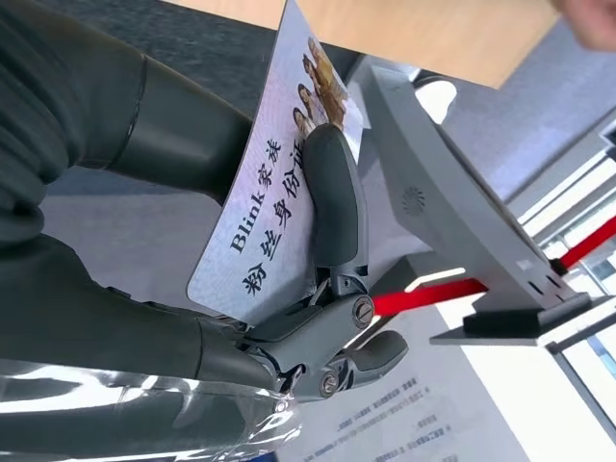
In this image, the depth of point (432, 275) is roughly 3.43 m.
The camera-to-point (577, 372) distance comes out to 3.51 m.
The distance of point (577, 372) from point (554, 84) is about 2.64 m.
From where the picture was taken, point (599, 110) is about 2.77 m away.
